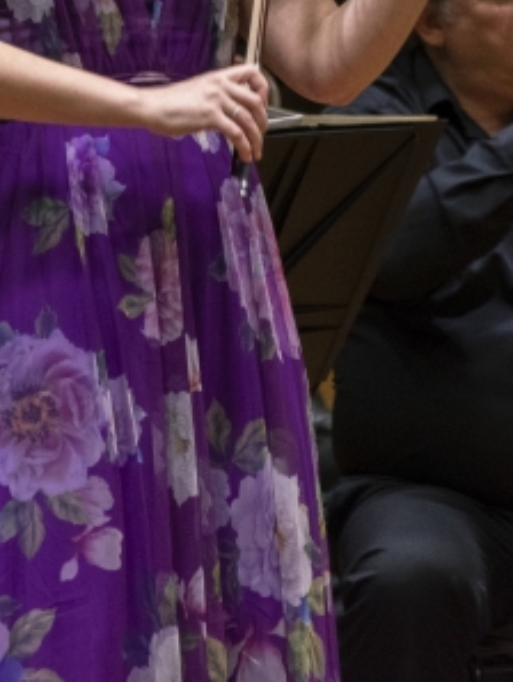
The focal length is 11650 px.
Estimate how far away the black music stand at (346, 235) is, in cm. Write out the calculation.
Endpoints: (438, 119), (310, 388)
Real size: about 31.3 cm
Size in pixels = sqrt((438 - 310)^2 + (388 - 119)^2) = 298 px
Distance from the camera = focal length * real size / size in pixels = 11650 * 31.3 / 298 = 1223.6 cm
